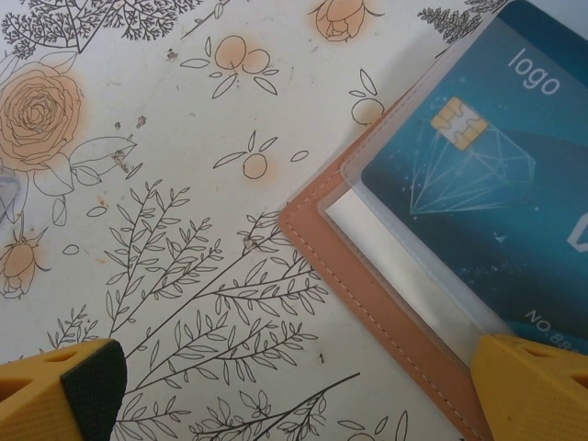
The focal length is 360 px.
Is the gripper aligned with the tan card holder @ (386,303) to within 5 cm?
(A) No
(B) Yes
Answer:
B
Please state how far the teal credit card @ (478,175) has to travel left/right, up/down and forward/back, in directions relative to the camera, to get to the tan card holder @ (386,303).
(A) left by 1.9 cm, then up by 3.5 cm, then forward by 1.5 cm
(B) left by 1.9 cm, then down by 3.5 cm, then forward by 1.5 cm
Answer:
B
